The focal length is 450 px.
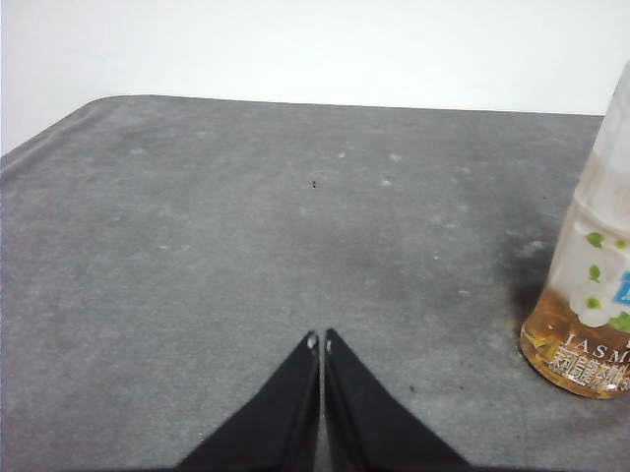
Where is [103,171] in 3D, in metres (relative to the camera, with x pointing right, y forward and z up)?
(-0.237, 0.487, 0.071)

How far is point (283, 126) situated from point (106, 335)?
1.349ft

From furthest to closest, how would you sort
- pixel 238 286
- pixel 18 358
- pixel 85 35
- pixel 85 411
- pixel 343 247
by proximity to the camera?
pixel 85 35 → pixel 343 247 → pixel 238 286 → pixel 18 358 → pixel 85 411

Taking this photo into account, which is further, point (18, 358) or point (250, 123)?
point (250, 123)

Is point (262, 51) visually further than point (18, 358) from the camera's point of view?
Yes

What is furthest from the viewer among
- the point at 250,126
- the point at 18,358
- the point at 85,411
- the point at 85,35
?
the point at 85,35

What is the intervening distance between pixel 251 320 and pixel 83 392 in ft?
0.34

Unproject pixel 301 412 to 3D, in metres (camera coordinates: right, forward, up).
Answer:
(-0.004, 0.085, -0.033)

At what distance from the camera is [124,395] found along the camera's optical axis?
0.821 ft

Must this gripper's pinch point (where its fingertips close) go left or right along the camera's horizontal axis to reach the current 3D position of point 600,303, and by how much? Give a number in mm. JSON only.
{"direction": "right", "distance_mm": 136}

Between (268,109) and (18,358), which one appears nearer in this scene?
(18,358)

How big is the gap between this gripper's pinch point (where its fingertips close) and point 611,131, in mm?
153

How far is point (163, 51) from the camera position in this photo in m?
0.68

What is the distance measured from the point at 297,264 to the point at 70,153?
1.128 ft

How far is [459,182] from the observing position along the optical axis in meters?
0.49

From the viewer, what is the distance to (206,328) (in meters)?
0.29

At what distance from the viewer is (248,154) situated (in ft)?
1.76

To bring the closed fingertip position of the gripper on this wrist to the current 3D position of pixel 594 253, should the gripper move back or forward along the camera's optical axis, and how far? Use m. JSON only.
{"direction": "forward", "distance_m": 0.090}

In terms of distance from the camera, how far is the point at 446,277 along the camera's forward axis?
34.7 cm

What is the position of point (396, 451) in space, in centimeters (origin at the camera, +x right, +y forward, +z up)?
(1.1, 6.9, -3.3)

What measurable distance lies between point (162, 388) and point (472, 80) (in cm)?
62.6

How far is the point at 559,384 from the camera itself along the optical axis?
25.8 centimetres

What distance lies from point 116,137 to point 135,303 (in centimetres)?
33.9

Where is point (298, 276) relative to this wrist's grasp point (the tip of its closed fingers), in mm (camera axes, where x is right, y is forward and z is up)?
(-19, 220, -1)

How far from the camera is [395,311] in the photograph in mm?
313

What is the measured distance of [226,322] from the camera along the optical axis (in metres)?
0.30

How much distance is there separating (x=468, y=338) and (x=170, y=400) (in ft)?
0.61
